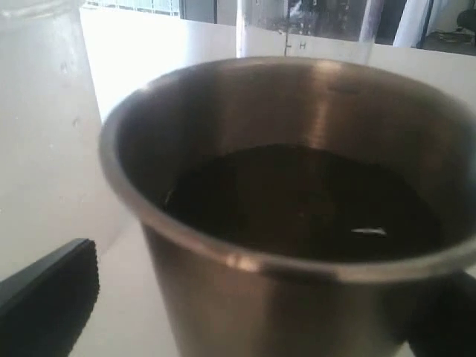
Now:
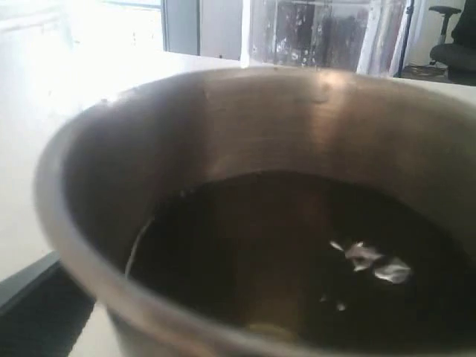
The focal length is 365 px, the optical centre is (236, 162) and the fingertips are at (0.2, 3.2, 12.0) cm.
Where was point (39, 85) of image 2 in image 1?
[54, 61]
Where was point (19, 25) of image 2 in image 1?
[34, 12]
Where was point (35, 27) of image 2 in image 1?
[48, 13]
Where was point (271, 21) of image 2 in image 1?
out of view
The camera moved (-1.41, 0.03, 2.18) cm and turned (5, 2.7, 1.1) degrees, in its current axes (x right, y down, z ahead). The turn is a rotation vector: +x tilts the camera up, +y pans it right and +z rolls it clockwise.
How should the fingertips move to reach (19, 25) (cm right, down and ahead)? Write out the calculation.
Match in image 1: (34, 12)
Lens distortion: small
Corrected for the turn = (34, 12) rotated by (-5, -2.7, -1.1) degrees = (15, 48)
Parallax in y = 48 − 25 = 23 px
Pixels from centre = 48 − 162 = -114 px
Depth = (focal length × move down − pixels from centre × move ahead) / parallax = (365 × 0.03 − (-114) × 2.18) / 23 = (10.95 − (-248.52)) / 23 = 259.47 / 23 = 11.3 cm
Right of the camera = (x − centre x) × depth / focal length = (19 − 236) × 11.3 / 365 = -6.7 cm
Down from the camera = (y − centre y) × depth / focal length = (25 − 162) × 11.3 / 365 = -4.2 cm
Offset = (right, down, depth) − fingertips = (-6.7, -4.2, 11.3) − (0.2, 3.2, 12.0) = (-6.9, -7.4, -0.7) cm
Between the fingers? no
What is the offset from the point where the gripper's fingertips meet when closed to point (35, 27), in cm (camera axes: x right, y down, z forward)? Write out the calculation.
Match in image 1: (48, 13)
Lens distortion: small
Corrected for the turn = (48, 13) rotated by (-5, -2.7, -1.1) degrees = (29, 49)
Parallax in y = 49 − 27 = 22 px
Pixels from centre = 49 − 162 = -113 px
Depth = (focal length × move down − pixels from centre × move ahead) / parallax = (365 × 0.03 − (-113) × 2.18) / 22 = (10.95 − (-246.34)) / 22 = 257.29 / 22 = 11.7 cm
Right of the camera = (x − centre x) × depth / focal length = (35 − 236) × 11.7 / 365 = -6.4 cm
Down from the camera = (y − centre y) × depth / focal length = (27 − 162) × 11.7 / 365 = -4.3 cm
Offset = (right, down, depth) − fingertips = (-6.4, -4.3, 11.7) − (0.2, 3.2, 12.0) = (-6.6, -7.5, -0.3) cm
Between the fingers? no
